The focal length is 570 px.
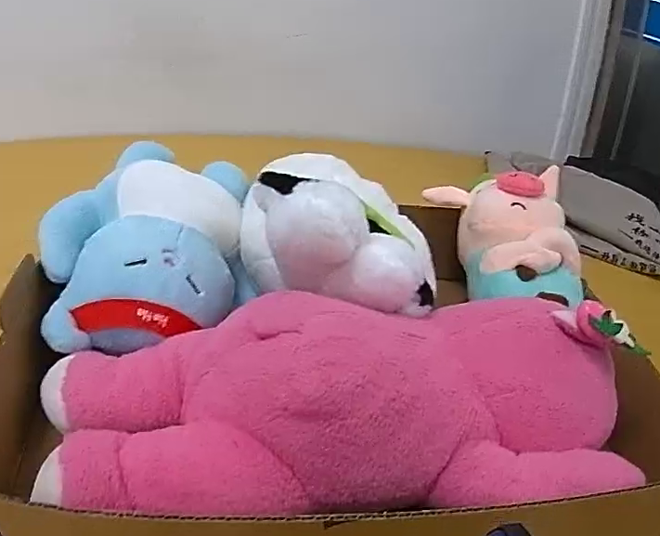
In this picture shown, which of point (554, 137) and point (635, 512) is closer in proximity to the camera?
point (635, 512)

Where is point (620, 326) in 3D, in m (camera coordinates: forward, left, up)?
(0.328, -0.185, -0.030)

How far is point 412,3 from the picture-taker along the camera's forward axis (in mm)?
963

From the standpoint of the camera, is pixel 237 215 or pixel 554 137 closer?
pixel 237 215

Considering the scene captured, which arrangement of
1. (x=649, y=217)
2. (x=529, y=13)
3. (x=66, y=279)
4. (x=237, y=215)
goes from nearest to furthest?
(x=66, y=279) < (x=237, y=215) < (x=649, y=217) < (x=529, y=13)

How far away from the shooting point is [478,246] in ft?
1.608

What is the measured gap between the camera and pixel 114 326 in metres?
0.355

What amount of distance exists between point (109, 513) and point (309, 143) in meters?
0.867

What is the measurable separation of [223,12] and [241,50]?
0.076m

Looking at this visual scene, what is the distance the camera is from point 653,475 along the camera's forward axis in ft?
1.181

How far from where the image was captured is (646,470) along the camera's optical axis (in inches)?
14.46

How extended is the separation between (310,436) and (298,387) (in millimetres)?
24

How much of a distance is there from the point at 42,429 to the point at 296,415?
7.37 inches

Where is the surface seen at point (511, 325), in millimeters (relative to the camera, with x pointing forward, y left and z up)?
(337, -112, -32)

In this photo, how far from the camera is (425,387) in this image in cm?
29.5

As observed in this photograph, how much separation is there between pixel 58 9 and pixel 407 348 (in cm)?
84.7

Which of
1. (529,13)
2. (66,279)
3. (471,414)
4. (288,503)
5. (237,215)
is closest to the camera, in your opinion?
(288,503)

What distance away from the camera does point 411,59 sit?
3.333ft

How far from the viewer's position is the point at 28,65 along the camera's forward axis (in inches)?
33.05

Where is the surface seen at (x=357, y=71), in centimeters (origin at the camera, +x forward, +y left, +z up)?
(100.4, -5.9, 35.9)

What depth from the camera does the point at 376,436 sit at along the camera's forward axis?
0.888 feet

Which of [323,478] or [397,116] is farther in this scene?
[397,116]

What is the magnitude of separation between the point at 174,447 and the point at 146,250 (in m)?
0.155
